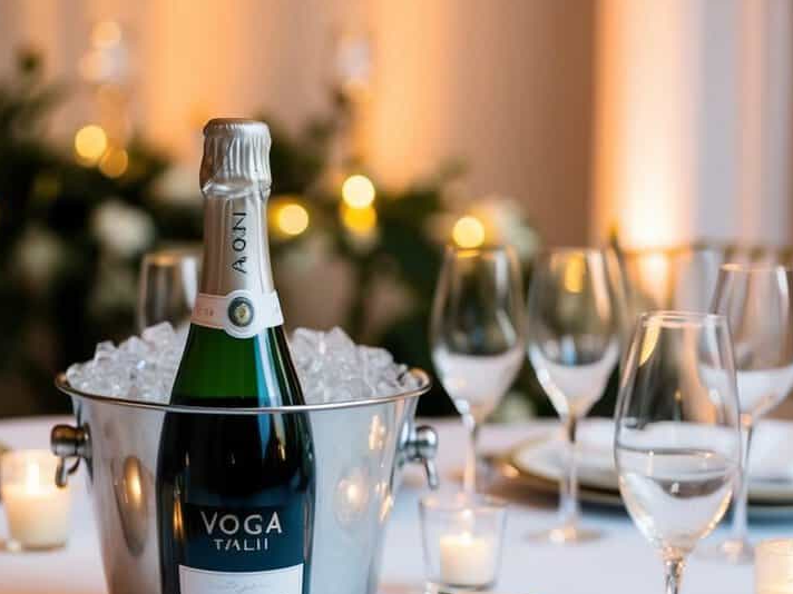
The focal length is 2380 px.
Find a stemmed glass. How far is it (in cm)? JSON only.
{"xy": [678, 476], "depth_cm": 121.5}
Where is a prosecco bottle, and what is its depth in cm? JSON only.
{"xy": [237, 454], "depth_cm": 125.3}
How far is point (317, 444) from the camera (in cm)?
130.6
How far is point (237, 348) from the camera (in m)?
1.310
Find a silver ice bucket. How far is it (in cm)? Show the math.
Pixel: (335, 518)
Opposite edges: (58, 484), (432, 486)
Size in pixels = sqrt((432 - 58)^2 + (486 - 484)^2) = 374 px
Physical size: about 21.0 cm
Depth = focal length * physical size / size in pixels = 2380 * 21.0 / 374 = 133.6 cm
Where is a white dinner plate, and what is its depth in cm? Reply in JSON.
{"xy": [607, 479], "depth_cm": 171.6}
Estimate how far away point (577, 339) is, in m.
1.696
